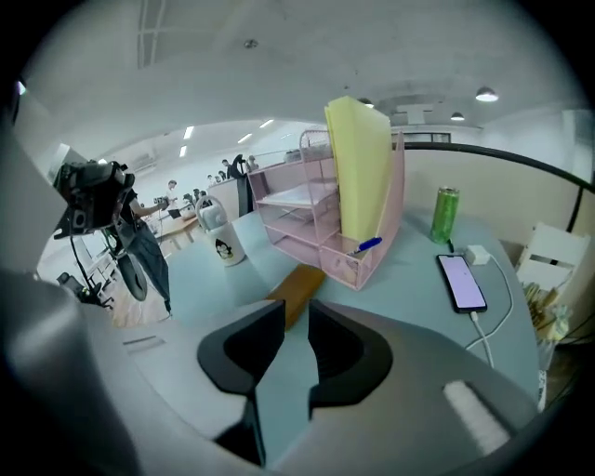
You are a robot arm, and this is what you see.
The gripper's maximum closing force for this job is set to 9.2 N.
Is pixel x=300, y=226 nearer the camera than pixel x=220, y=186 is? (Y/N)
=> Y
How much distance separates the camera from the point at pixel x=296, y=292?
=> The depth is 25.9 centimeters.
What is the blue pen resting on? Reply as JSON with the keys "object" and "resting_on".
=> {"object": "blue pen", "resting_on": "pink desk organizer"}
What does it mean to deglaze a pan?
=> Loosening browned bits with liquid
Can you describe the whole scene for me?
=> A black two-fingered gripper reaches over a blue-green table that holds a pink mesh organizer with yellow folders, a green can, a white cup-like container and a phone with a cable. Behind the table is a bright, white-ceilinged room with several people in the distance and another piece of black robotic equipment on the left.
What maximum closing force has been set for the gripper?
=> The maximum closing force is set to 9.2 N.
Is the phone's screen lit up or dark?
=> The phone's screen is lit up.
